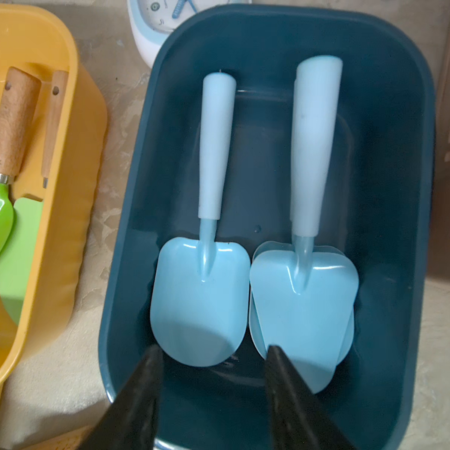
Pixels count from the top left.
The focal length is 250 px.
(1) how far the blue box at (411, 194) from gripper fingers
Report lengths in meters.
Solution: About 0.136 m
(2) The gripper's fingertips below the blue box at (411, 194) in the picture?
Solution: Yes
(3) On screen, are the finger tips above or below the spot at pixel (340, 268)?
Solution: Below
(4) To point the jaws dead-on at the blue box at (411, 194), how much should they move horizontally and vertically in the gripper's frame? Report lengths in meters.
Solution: Right: 0.110 m, up: 0.038 m
